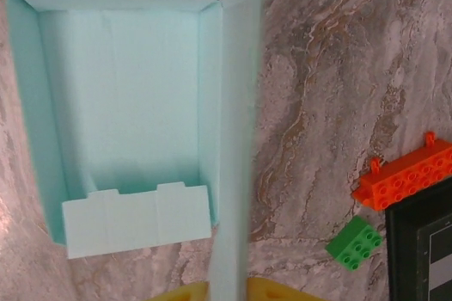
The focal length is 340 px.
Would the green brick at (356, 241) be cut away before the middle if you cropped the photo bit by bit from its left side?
no

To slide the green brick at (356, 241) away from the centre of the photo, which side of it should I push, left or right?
left

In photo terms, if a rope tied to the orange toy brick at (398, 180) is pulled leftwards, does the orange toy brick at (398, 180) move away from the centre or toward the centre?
toward the centre

